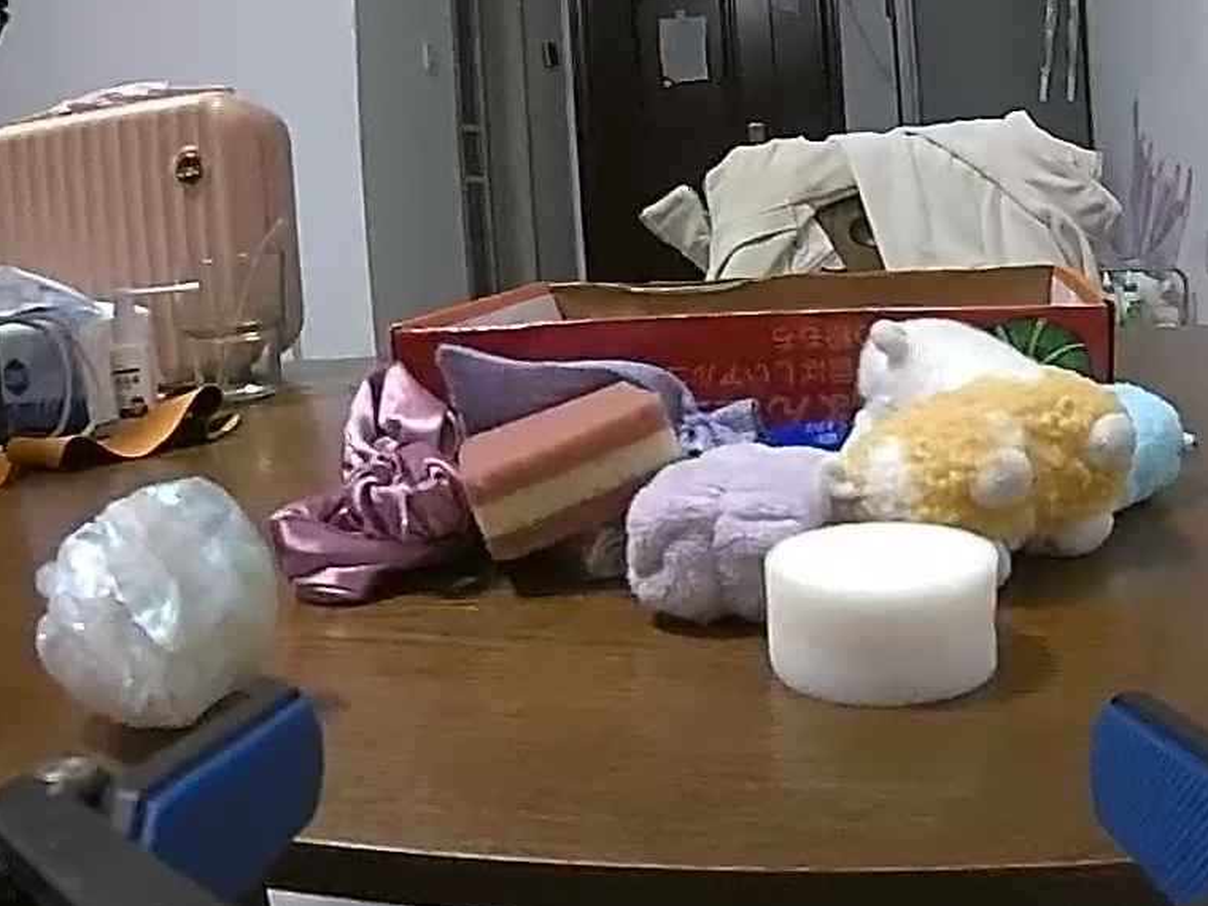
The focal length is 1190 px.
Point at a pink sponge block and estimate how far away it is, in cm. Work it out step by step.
Position in the image: (552, 477)
Endpoints: (470, 505), (671, 430)
Size in pixels = sqrt((671 - 470)^2 + (505 - 430)^2) = 215 px
Physical size ≈ 6.9 cm
Depth = focal length * physical size / size in pixels = 1190 * 6.9 / 215 = 38.2 cm
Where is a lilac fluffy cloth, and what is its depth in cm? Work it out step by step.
Position in the image: (703, 526)
Endpoints: (628, 533), (795, 533)
Size in pixels = 795 - 628 = 167 px
Physical size ≈ 4.7 cm
Depth = focal length * physical size / size in pixels = 1190 * 4.7 / 167 = 33.5 cm
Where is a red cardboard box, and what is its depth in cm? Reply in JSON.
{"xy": [773, 340], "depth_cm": 50.4}
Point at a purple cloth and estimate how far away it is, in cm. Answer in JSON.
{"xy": [393, 512], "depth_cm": 37.9}
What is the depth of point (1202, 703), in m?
0.263
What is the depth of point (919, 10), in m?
3.184
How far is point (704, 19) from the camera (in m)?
4.912
